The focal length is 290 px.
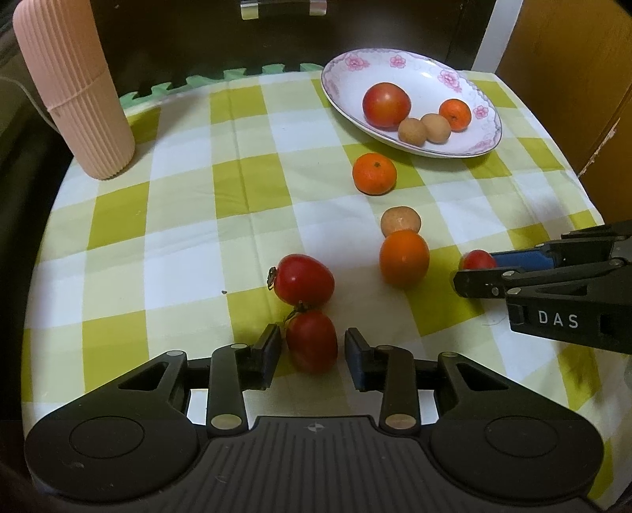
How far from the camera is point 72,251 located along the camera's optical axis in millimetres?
181

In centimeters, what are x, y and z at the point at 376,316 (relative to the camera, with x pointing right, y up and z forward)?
(3.9, -3.2, 18.2)

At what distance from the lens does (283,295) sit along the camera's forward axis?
6.37 inches

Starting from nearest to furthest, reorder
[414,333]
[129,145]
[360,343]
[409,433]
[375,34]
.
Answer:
1. [409,433]
2. [360,343]
3. [414,333]
4. [129,145]
5. [375,34]

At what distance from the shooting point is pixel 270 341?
12.8cm

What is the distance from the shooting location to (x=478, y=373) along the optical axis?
78 millimetres

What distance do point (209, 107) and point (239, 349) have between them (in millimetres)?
259

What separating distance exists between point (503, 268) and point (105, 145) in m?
0.302

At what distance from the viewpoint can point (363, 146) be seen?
0.245 m

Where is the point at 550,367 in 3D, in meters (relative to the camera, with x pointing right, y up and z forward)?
(0.184, -0.080, 0.166)

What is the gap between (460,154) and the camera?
205 millimetres

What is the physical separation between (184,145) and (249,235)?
0.122 metres

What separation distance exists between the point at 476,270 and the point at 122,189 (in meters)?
0.280

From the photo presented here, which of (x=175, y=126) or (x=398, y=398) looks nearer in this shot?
(x=398, y=398)

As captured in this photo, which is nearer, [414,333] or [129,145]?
[414,333]

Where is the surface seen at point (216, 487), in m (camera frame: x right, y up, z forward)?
(-0.018, -0.040, 0.040)

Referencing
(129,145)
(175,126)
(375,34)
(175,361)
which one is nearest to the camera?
(175,361)

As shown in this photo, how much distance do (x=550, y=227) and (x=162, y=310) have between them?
0.341 m

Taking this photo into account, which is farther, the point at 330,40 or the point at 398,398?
the point at 330,40

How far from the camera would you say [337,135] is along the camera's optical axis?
24.9cm

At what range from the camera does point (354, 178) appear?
0.700 feet

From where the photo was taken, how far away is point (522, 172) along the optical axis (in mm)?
249

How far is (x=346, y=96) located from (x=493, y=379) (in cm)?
27.3
